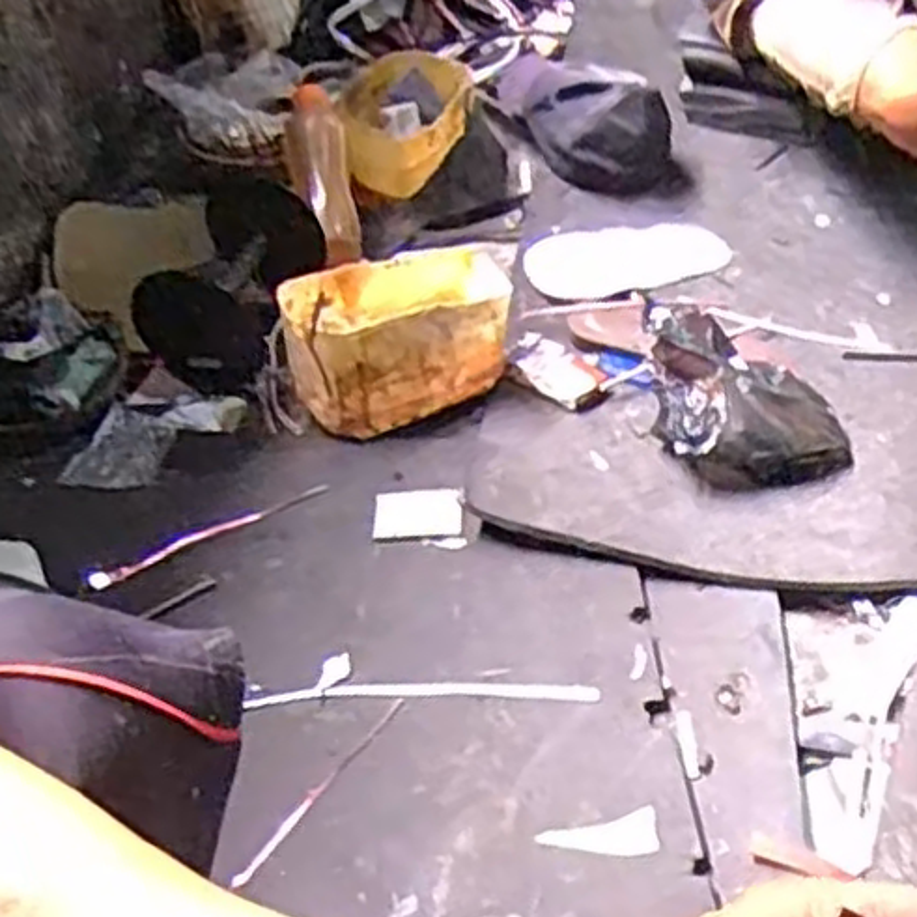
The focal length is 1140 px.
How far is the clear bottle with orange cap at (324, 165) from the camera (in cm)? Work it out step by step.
Edge pixels: (305, 84), (336, 267)
Physical span: about 20.1 cm
Span in pixels = sqrt((336 - 305)^2 + (267 - 84)^2) = 186 px
Depth = focal length * physical span / span in pixels = 1140 * 20.1 / 186 = 123.2 cm
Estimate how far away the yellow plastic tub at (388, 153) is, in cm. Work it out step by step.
Edge pixels: (405, 51), (405, 200)
Physical span: about 17.4 cm
Span in pixels = 200 - 51 = 149 px
Depth = focal length * physical span / span in pixels = 1140 * 17.4 / 149 = 133.1 cm
